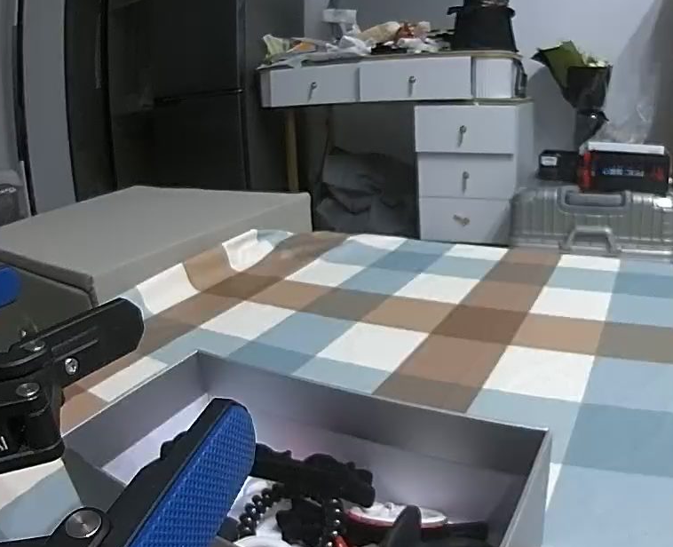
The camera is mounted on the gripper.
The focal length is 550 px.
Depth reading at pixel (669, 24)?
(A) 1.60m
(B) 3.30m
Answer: A
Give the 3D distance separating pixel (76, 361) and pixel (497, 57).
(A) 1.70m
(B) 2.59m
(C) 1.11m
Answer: A
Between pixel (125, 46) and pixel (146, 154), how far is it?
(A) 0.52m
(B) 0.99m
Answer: A
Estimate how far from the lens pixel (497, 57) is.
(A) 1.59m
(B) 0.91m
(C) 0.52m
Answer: A
